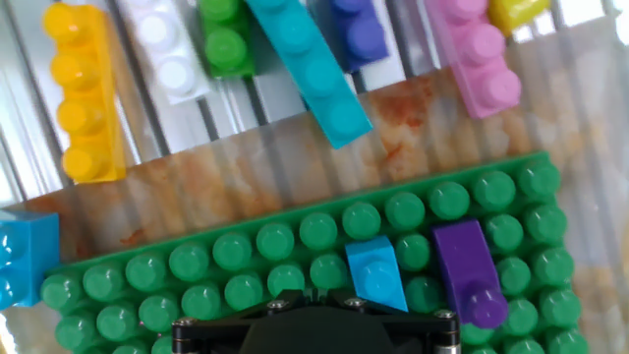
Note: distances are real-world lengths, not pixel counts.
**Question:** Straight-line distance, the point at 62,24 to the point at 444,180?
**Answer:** Roughly 11.3 in in a straight line.

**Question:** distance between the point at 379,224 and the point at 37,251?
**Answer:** Roughly 9.9 in in a straight line.

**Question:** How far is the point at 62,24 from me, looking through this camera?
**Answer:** Approximately 11.9 in.

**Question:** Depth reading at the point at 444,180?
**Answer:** Maybe 12.9 in.

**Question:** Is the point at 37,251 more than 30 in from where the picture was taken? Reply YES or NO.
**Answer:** NO

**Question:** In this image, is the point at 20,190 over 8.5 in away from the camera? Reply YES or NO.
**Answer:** YES

